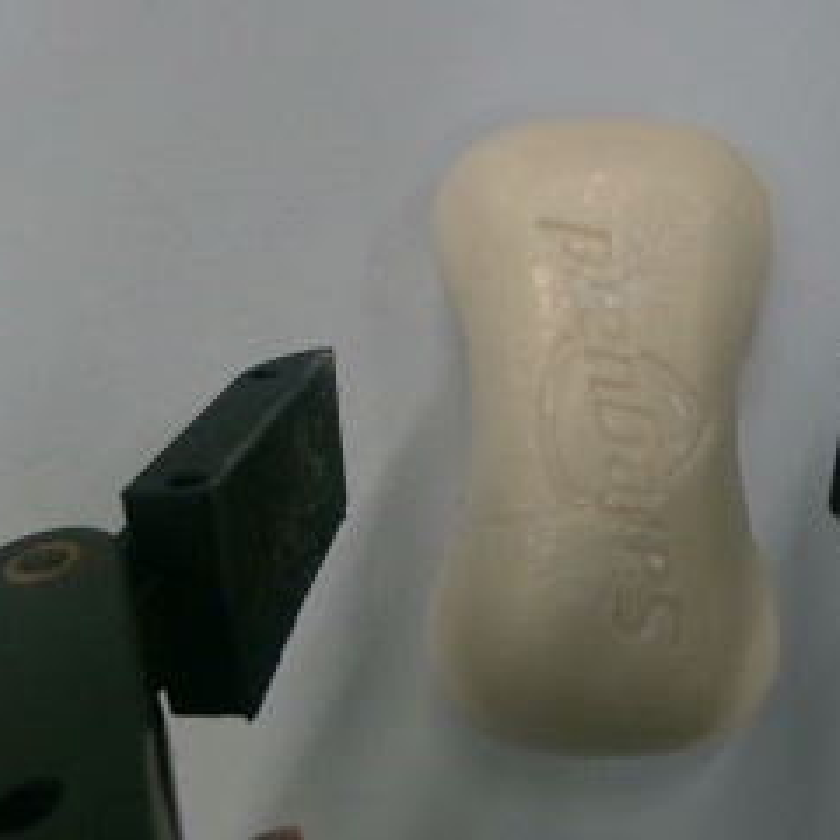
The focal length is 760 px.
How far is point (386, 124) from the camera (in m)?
0.14
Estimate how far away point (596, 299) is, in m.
0.10
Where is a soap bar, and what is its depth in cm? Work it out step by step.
Location: (600, 610)
Edge pixels: (603, 120), (603, 750)
Span in pixels = 750 - 120 = 630 px
Physical span ≈ 8.8 cm
Depth = focal length · physical span / span in pixels = 760 · 8.8 / 630 = 10.6 cm
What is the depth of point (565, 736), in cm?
10.3
